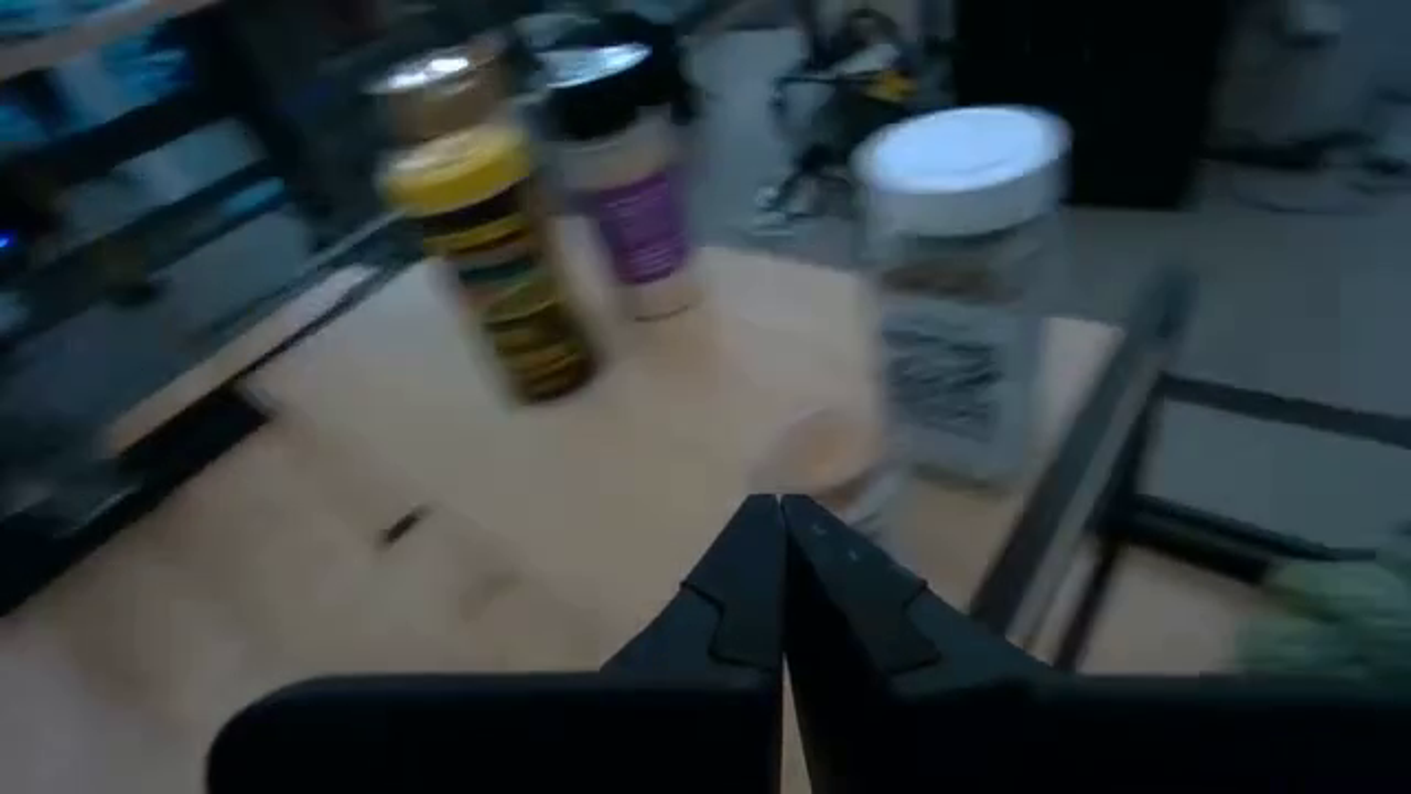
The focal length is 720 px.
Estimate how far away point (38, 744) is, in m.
0.426
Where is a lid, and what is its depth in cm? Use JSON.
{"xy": [957, 168], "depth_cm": 16.8}
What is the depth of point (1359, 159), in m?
1.809
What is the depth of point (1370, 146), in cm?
183.7
